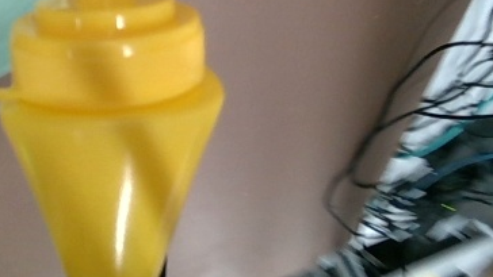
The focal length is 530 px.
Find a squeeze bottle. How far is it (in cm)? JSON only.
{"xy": [110, 118], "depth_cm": 10.2}
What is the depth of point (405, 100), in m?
0.64
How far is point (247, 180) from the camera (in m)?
0.66
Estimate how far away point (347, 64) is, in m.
0.54
